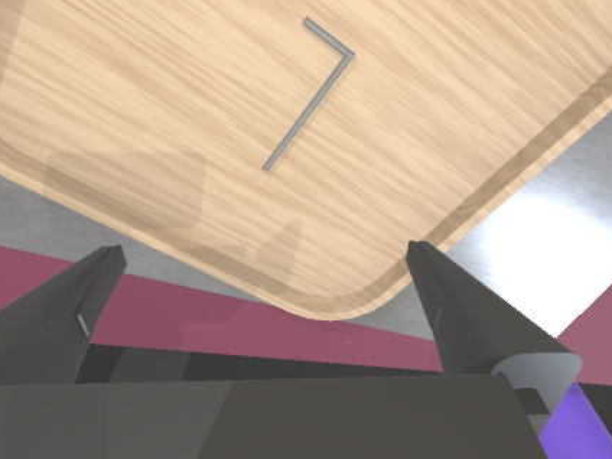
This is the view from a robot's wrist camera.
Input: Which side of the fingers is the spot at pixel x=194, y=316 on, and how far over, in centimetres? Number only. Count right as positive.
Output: -6.7
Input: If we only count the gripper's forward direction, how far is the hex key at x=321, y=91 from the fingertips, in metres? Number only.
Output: 0.088
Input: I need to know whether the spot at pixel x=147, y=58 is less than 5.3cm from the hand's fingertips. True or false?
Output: false
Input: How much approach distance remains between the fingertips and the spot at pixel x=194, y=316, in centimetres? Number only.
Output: 9.8
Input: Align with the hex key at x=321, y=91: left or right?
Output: right
